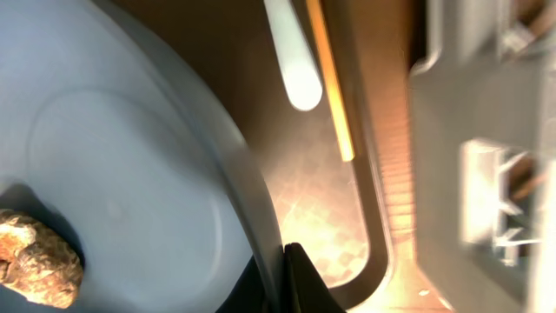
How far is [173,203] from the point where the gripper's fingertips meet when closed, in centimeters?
5.1

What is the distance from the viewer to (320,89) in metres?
0.18

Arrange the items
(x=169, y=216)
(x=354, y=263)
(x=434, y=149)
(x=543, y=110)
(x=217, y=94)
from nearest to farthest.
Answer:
(x=543, y=110) < (x=169, y=216) < (x=434, y=149) < (x=217, y=94) < (x=354, y=263)

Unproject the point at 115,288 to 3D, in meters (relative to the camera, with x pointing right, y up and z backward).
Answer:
(-0.081, -0.065, -0.138)

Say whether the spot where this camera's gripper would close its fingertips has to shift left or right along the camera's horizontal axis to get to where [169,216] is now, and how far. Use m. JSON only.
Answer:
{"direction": "left", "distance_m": 0.046}

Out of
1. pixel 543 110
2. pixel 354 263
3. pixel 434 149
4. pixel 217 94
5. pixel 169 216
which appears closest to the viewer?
pixel 543 110

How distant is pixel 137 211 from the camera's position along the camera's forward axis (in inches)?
4.88

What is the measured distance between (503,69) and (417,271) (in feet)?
0.53

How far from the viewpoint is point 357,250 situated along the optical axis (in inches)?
8.16

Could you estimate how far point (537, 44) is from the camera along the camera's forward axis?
16.4 cm

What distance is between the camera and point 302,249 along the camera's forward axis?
0.09 m

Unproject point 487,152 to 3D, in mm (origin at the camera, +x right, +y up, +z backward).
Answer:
(93, 2, -125)

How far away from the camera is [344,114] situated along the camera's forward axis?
0.592 feet

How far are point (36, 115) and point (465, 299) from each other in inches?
9.00

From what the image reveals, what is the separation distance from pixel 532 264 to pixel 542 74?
7.3 centimetres

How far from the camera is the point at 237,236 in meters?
0.11

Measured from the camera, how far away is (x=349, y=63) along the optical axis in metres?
0.17

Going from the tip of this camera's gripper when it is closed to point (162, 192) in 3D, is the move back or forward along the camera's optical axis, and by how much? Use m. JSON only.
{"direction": "forward", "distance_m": 0.022}

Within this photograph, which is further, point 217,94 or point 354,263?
point 354,263

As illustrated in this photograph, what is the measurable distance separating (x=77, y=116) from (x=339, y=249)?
17.9 cm

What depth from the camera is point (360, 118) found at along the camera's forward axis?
0.18m

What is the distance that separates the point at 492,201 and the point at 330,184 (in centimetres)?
9.1

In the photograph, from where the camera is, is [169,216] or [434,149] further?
[434,149]

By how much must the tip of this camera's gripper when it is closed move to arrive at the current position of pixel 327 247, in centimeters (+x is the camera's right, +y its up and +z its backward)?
(3.6, -3.3, -11.4)

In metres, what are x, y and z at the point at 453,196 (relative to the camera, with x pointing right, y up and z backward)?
(0.092, -0.021, -0.148)

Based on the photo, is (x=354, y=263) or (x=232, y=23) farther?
(x=354, y=263)

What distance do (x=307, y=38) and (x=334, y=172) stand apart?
88 mm
